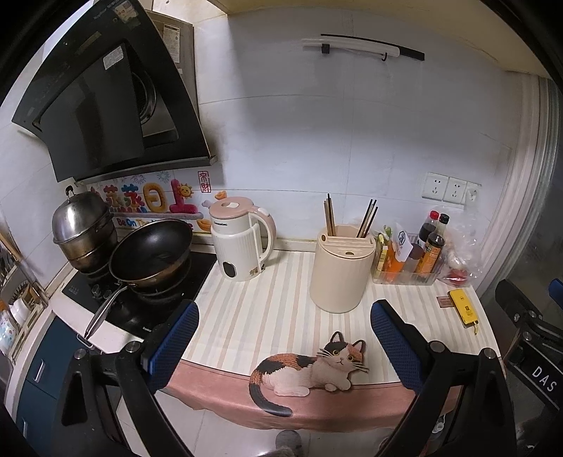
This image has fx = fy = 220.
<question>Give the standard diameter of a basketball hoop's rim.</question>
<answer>18 inches (about 46 cm)</answer>
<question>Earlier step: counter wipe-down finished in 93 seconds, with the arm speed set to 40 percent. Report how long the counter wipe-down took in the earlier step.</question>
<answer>The counter wipe-down took 93 seconds.</answer>
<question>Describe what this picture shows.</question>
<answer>A robot gripper faces a kitchen counter with a black pan and a steel pot on a stove, a white kettle, a cream utensil holder with chopsticks, a clear bin of bottles and a cat design on the cover's front edge.</answer>
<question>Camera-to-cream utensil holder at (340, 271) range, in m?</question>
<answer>about 0.467 m</answer>
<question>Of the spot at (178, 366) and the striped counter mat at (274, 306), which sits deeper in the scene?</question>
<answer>the striped counter mat at (274, 306)</answer>
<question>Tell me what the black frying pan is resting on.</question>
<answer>The black frying pan is on the stove.</answer>
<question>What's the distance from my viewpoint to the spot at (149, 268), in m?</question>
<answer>about 0.637 m</answer>
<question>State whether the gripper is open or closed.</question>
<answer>The gripper is open.</answer>
